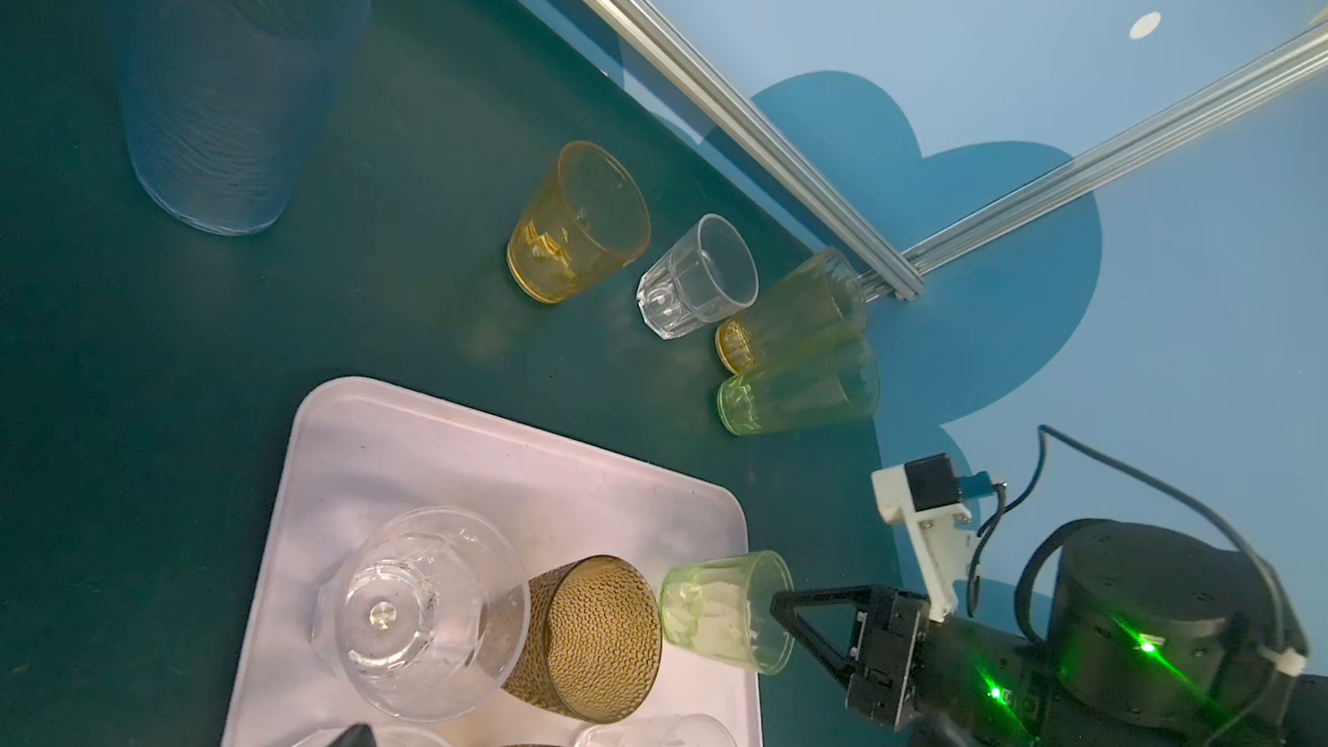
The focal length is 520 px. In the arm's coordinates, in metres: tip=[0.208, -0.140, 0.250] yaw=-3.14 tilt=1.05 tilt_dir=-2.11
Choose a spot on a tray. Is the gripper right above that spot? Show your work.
Tray: at (389, 450)
Going straight down, the gripper lands at: (314, 697)
Offset right in the picture ≈ 0.015 m
Offset up in the picture ≈ 0.121 m
Picture right, in the arm's axes = (cos(yaw), sin(yaw)) = (cos(-3.14), sin(-3.14)) = (-1.000, -0.002)
Picture up, in the arm's axes = (-sin(yaw), cos(yaw)) = (0.002, -1.000)
Move = offset right · picture right + offset up · picture up = 0.015 · (-1.000, -0.002) + 0.121 · (0.002, -1.000) = (-0.015, -0.121) m
New position = tip + move = (0.208, -0.140) + (-0.015, -0.121) = (0.193, -0.261) m
Length of the move = √((-0.015)² + (-0.121)²) = 0.122 m
Lined up (within 0.02 m)? 0.122 ≥ 0.02, so no
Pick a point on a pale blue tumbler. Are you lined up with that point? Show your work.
Pale blue tumbler: at (234, 139)
Going straight down, the gripper lands at: (314, 697)
Offset right in the picture ≈ -0.088 m
Offset up in the picture ≈ 0.207 m
Picture right, in the arm's axes = (cos(yaw), sin(yaw)) = (cos(-3.14), sin(-3.14)) = (-1.000, -0.002)
Picture up, in the arm's axes = (-sin(yaw), cos(yaw)) = (0.002, -1.000)
Move = offset right · picture right + offset up · picture up = -0.088 · (-1.000, -0.002) + 0.207 · (0.002, -1.000) = (0.088, -0.207) m
New position = tip + move = (0.208, -0.140) + (0.088, -0.207) = (0.296, -0.347) m
Length of the move = √(0.088² + (-0.207)²) = 0.225 m
Lined up (within 0.02 m)? 0.225 ≥ 0.02, so no
